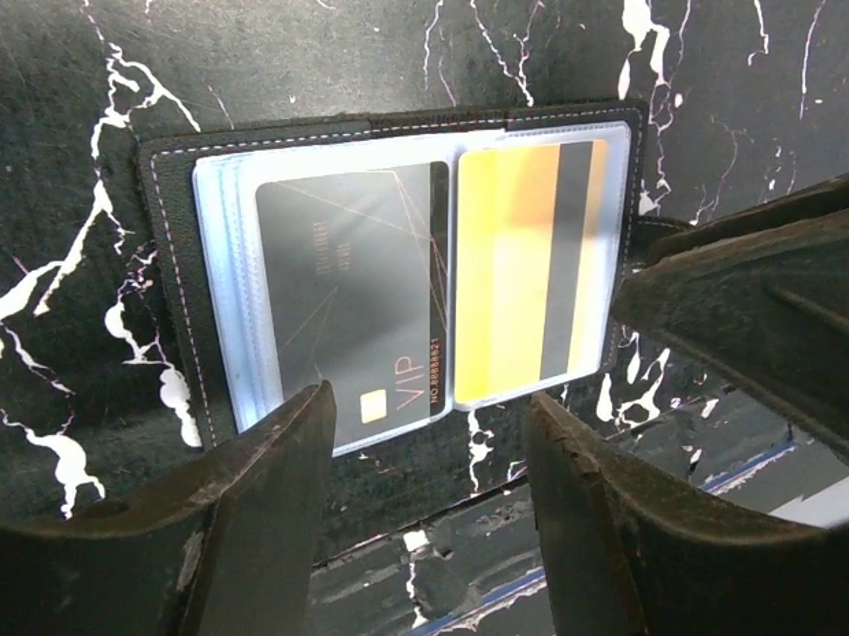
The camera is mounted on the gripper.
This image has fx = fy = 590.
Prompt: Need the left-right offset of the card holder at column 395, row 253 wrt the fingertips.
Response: 0.9 cm left.

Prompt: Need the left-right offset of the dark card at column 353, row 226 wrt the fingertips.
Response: 1.9 cm left.

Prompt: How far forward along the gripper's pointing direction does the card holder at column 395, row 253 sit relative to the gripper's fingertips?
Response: Around 4.1 cm.

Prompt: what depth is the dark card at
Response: Around 15.8 cm.

